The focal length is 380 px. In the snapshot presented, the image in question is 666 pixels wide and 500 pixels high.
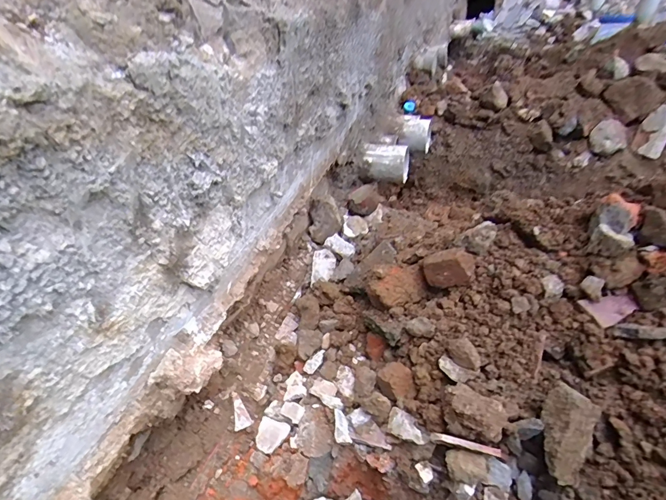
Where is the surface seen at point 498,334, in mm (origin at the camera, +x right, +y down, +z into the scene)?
(254, 129, 583)

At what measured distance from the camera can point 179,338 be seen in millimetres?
503

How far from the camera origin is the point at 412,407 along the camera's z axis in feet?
1.853

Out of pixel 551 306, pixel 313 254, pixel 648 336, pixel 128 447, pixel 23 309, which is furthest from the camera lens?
pixel 313 254

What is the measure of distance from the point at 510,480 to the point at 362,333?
309 millimetres

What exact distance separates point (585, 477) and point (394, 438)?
249 mm

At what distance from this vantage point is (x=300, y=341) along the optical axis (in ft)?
2.304

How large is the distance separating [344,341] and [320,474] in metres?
0.210

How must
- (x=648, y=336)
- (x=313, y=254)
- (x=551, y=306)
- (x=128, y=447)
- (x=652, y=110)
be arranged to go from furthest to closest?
1. (x=652, y=110)
2. (x=313, y=254)
3. (x=551, y=306)
4. (x=648, y=336)
5. (x=128, y=447)

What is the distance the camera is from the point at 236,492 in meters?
0.555

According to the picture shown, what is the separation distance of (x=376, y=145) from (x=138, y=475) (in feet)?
3.468

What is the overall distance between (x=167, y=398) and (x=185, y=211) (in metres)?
0.232

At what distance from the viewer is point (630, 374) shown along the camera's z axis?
0.507 meters

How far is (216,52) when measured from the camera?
52.4cm

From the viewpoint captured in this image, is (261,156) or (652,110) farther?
(652,110)

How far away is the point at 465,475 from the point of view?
0.486 metres

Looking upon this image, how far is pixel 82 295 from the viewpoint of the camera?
0.349 m

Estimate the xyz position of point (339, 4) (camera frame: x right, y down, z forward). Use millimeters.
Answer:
(15, -568, 882)

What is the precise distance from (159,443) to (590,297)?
0.649 m

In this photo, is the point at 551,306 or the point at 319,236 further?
the point at 319,236

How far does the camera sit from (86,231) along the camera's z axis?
34.5 cm

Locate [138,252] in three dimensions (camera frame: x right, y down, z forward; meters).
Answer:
(-0.207, 0.002, 0.405)
